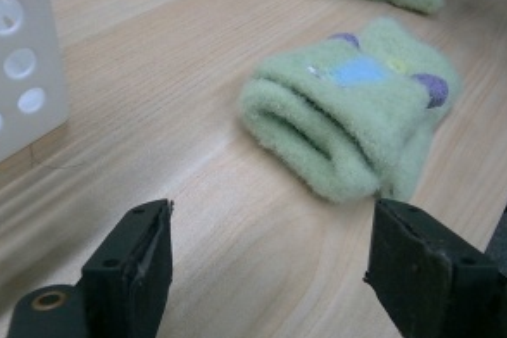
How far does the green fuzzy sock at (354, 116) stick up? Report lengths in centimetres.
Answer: 3.0 cm.
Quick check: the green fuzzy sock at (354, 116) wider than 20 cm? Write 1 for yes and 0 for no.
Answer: 0
